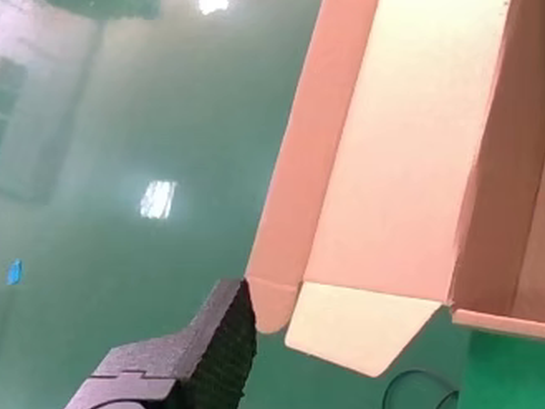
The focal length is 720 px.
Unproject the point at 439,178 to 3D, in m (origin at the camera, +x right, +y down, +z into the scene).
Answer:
(0.098, -0.016, 0.416)

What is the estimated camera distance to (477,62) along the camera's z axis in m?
0.419

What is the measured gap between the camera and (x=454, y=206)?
0.396 m

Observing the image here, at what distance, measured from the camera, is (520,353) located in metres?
0.371

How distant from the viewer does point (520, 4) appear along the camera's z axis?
385 mm

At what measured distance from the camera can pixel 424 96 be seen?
17.91 inches

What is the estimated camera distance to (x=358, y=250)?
459 millimetres

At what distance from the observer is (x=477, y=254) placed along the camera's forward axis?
368 mm

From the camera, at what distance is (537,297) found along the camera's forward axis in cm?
37.1

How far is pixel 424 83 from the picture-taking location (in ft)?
1.506
